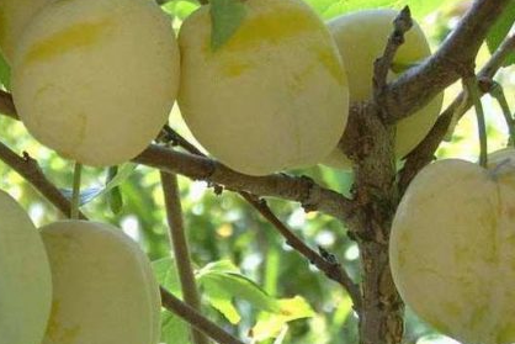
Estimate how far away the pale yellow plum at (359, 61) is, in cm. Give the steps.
Edges: (397, 12), (397, 160)
Real size ≈ 4.0 cm
Size in the image = 160 − 12 = 148 px
Focal length ≈ 2320 px
Depth = focal length × real size ÷ size in the image = 2320 × 4.0 ÷ 148 = 62.7 cm
